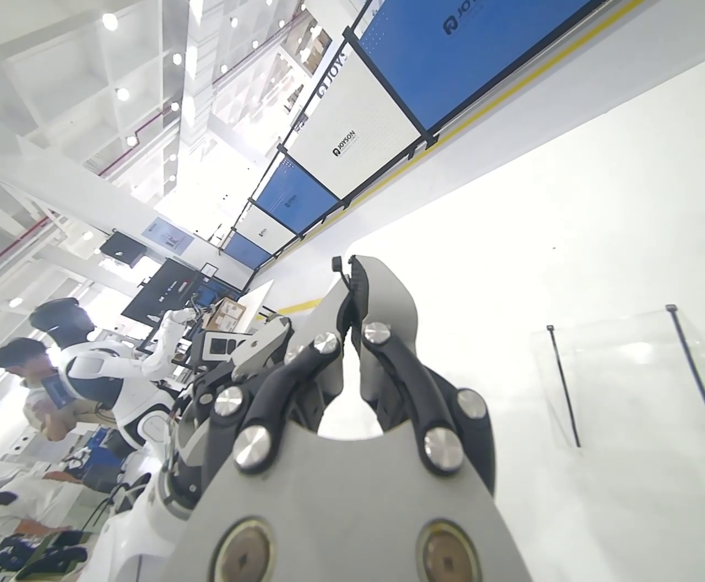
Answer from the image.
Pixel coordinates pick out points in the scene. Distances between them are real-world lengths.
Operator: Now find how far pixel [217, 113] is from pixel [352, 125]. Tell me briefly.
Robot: Looks like 4.10 metres.
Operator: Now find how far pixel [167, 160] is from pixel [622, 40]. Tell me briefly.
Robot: Looks like 6.33 metres.
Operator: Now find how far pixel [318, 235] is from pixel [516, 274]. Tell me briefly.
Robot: Looks like 3.01 metres.
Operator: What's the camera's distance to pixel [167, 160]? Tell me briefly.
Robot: Around 4.84 metres.
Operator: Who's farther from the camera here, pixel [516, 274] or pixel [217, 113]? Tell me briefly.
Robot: It would be pixel [217, 113].
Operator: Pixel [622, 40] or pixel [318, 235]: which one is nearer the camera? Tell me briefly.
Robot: It looks like pixel [622, 40] is nearer.
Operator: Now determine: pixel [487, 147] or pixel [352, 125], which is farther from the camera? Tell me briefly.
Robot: I think pixel [352, 125].
